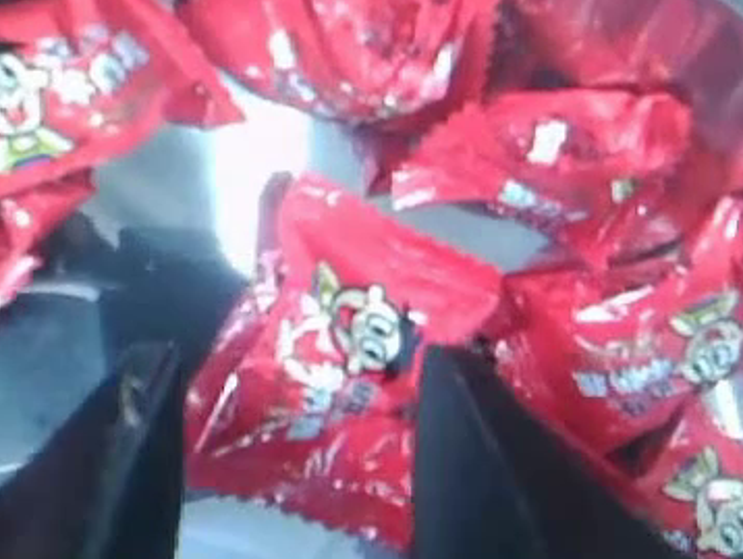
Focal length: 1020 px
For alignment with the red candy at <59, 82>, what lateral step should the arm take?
Left: 26mm
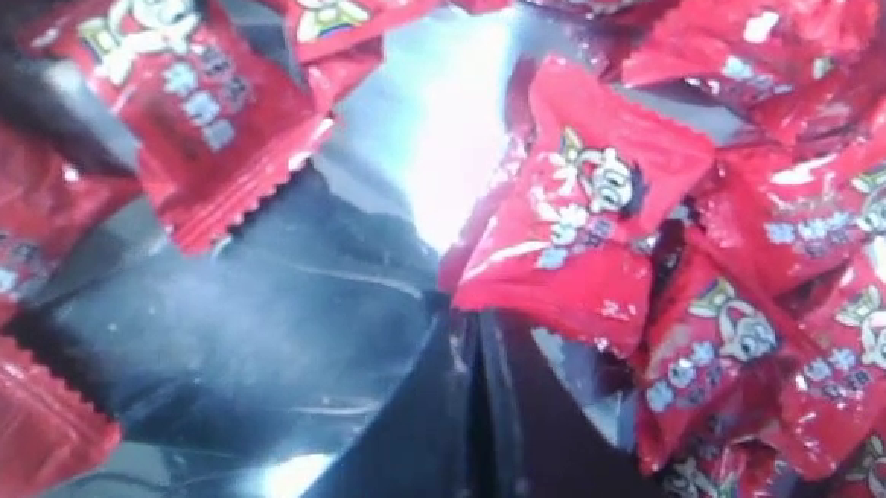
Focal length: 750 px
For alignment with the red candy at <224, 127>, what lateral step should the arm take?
Left: 34mm
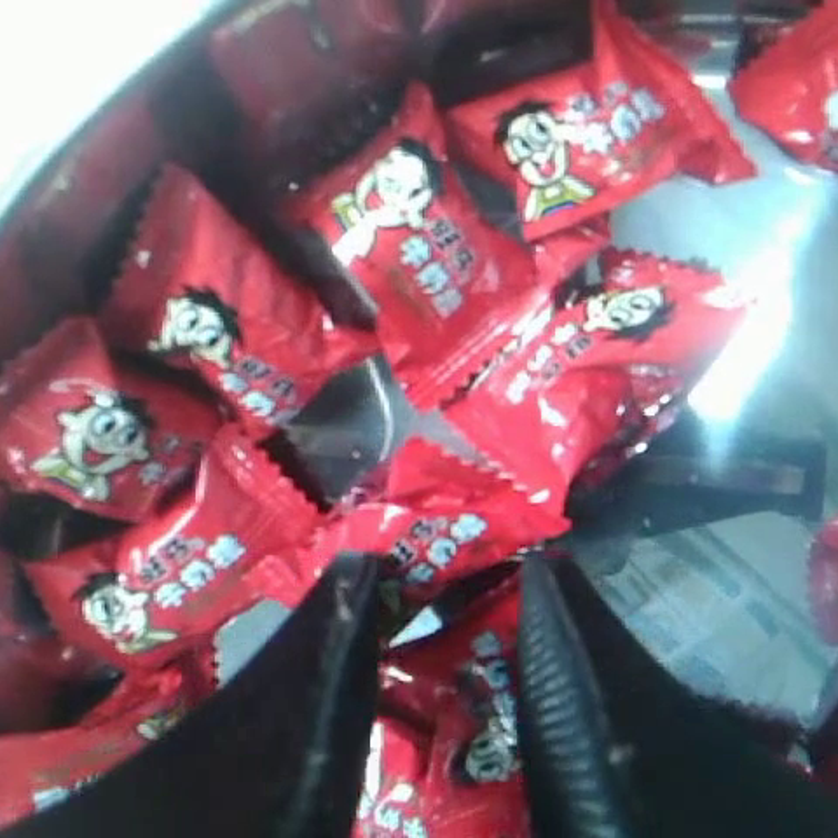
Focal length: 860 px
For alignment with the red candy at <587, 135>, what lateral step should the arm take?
Right: 18mm
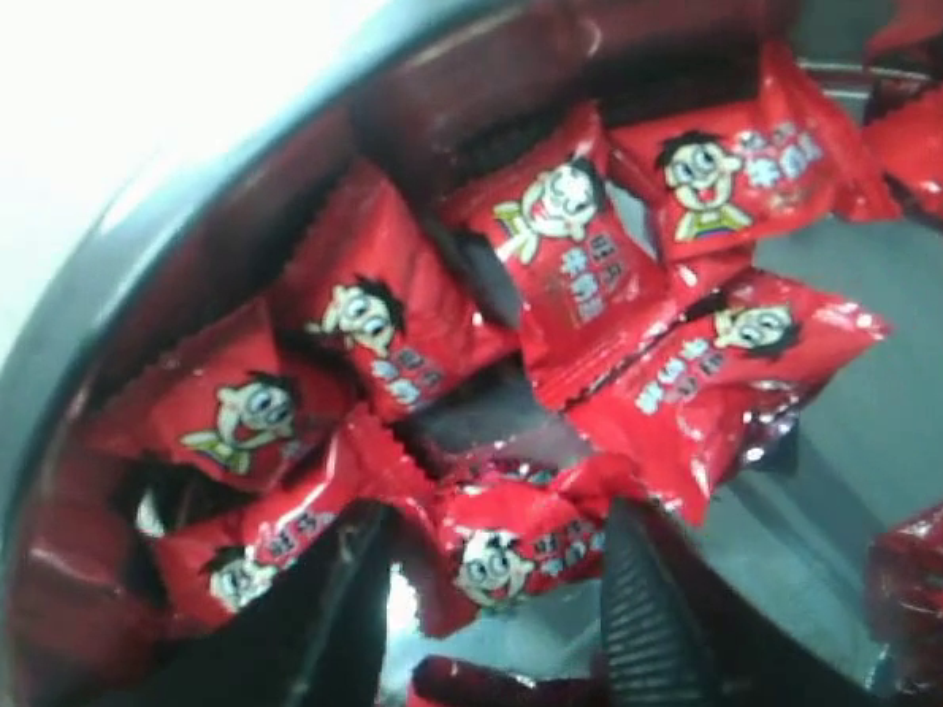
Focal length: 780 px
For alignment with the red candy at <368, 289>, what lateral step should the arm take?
Left: 19mm
